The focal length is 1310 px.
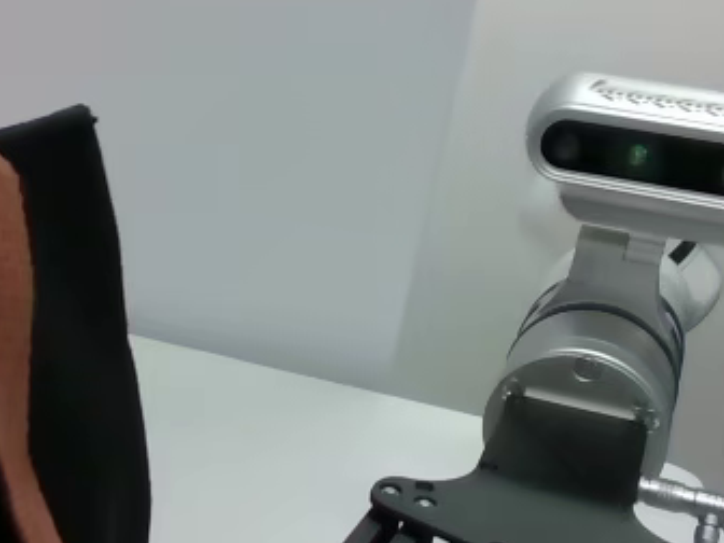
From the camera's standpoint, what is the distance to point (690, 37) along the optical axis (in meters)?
1.549

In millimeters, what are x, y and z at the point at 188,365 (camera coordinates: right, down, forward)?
(-112, 61, 841)

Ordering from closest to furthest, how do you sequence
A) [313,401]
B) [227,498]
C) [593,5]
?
[227,498] < [313,401] < [593,5]

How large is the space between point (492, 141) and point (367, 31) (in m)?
0.733

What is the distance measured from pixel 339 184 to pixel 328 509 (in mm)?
276

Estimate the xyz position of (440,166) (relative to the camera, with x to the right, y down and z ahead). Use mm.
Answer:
(50, -67, 862)

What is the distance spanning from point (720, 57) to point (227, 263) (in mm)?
868

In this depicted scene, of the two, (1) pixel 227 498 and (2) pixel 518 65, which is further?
(2) pixel 518 65

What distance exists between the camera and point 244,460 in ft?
2.287

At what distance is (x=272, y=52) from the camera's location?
84.8 centimetres

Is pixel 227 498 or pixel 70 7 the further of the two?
pixel 70 7

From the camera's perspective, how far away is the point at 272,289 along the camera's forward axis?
880 millimetres

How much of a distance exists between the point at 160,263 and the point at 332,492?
0.855 feet

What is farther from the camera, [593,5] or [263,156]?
[593,5]

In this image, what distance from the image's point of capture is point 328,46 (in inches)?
33.33

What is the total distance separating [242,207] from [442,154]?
0.135 m

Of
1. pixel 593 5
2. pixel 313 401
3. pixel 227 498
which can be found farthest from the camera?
pixel 593 5

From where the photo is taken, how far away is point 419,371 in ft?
5.216

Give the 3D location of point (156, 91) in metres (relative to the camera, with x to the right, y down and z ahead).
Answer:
(-0.134, -0.118, 0.853)

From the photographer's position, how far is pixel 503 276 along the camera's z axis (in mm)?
1575

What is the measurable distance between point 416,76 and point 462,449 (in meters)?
0.238

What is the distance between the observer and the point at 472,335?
1.581 meters

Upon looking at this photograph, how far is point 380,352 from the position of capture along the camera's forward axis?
88.9 cm
